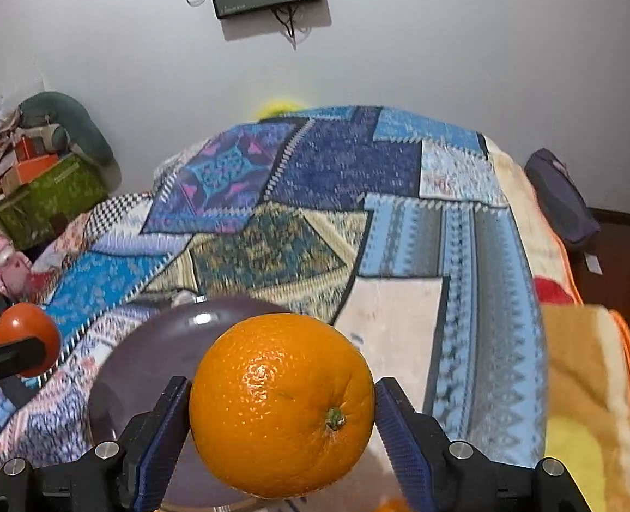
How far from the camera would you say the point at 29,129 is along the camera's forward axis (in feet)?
3.693

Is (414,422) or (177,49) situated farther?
(177,49)

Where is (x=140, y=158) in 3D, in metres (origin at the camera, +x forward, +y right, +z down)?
(1.453, -0.834, -0.504)

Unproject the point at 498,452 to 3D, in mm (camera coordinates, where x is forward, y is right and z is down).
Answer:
(158, 118, 114)

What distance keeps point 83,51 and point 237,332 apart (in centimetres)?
176.5

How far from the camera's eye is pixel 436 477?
0.205 feet

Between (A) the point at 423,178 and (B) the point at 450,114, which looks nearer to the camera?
(A) the point at 423,178

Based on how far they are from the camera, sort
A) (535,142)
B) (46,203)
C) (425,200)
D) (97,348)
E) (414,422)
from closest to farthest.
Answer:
(414,422), (97,348), (425,200), (46,203), (535,142)

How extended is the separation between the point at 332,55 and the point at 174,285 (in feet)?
3.834

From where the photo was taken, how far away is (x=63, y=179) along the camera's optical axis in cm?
121.5

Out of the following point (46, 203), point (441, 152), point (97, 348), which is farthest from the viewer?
point (46, 203)

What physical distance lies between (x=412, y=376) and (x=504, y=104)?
140.6cm

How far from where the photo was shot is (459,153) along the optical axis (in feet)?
1.575

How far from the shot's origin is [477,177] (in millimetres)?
441

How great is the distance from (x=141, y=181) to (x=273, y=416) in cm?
173.9

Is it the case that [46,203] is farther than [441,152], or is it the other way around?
[46,203]

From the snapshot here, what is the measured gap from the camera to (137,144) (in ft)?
4.614

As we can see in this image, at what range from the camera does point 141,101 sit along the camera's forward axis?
127.7 cm

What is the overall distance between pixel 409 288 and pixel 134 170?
5.306 feet

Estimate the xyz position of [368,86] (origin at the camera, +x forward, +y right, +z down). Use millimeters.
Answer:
(1215, 225, -679)

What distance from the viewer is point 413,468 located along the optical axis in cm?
7.1

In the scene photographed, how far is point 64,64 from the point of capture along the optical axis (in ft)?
3.676

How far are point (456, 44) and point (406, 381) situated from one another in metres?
1.343
